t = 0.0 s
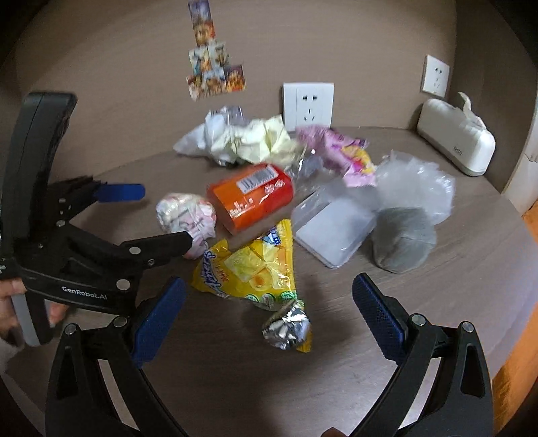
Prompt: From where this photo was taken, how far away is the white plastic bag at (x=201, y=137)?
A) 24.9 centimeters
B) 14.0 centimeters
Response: A) 24.9 centimeters

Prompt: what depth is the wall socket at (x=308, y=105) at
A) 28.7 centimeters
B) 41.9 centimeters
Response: A) 28.7 centimeters

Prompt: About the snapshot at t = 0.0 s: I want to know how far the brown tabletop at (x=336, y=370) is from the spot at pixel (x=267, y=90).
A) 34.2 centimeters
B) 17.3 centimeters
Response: A) 34.2 centimeters

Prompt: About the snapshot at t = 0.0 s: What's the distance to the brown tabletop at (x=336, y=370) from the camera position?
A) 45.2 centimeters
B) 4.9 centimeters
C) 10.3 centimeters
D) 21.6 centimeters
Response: C) 10.3 centimeters

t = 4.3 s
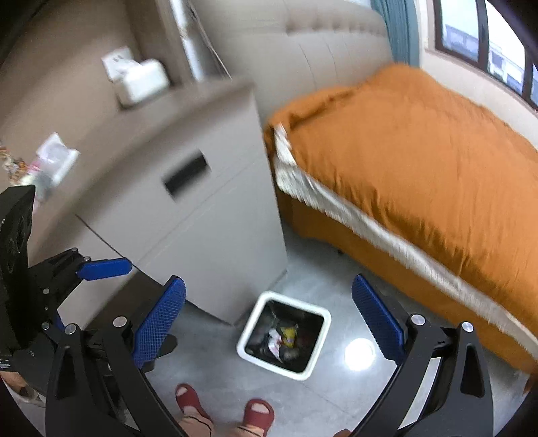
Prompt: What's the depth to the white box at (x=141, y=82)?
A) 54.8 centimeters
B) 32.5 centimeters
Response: B) 32.5 centimeters

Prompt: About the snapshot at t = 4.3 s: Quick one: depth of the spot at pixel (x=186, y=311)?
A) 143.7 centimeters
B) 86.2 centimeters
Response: B) 86.2 centimeters

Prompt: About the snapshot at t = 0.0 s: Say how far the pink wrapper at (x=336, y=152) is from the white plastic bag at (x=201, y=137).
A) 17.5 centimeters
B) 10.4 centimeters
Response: A) 17.5 centimeters

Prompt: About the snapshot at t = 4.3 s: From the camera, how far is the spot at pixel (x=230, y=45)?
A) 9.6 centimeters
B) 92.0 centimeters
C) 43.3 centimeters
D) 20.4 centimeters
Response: C) 43.3 centimeters

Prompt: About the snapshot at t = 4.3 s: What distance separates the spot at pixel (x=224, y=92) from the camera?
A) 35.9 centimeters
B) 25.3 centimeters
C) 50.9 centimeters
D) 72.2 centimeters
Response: B) 25.3 centimeters

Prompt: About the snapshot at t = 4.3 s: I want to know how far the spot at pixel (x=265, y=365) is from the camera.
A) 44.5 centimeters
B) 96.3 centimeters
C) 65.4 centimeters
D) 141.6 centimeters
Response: A) 44.5 centimeters

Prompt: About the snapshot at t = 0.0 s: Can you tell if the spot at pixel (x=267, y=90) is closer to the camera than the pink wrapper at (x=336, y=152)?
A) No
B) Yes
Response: A) No

